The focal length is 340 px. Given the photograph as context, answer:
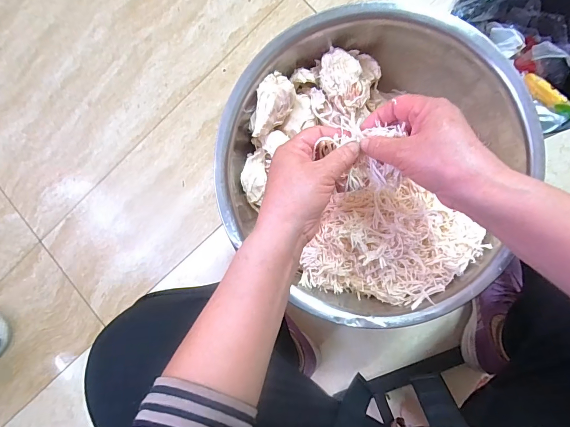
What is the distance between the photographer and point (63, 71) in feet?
2.695

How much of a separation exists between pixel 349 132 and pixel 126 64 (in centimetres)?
68.2

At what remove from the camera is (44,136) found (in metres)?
0.835

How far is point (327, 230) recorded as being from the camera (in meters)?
0.387

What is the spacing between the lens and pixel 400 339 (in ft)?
2.168

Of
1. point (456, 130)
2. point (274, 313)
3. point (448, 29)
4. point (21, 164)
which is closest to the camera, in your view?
point (456, 130)

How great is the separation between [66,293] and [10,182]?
0.298 metres

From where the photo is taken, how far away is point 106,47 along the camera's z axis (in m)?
0.805

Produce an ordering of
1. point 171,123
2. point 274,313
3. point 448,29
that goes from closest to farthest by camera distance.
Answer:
point 274,313, point 448,29, point 171,123

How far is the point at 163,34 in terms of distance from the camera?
769mm

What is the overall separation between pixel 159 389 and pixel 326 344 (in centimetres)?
48.6

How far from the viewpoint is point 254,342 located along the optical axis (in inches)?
10.81

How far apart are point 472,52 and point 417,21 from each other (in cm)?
6.5

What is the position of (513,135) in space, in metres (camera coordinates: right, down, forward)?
(0.238, -0.081, 0.344)

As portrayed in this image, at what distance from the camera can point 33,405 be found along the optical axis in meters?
0.856

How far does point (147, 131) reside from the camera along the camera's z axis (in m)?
0.780

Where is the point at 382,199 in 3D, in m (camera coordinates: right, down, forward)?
(0.108, -0.015, 0.369)

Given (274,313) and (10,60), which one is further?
(10,60)

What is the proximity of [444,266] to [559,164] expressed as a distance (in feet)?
1.421

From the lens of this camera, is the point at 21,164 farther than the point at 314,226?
Yes

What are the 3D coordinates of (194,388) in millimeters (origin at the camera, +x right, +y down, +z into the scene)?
(-65, 127, 253)

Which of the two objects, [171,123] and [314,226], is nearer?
[314,226]

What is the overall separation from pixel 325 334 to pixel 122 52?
30.10 inches
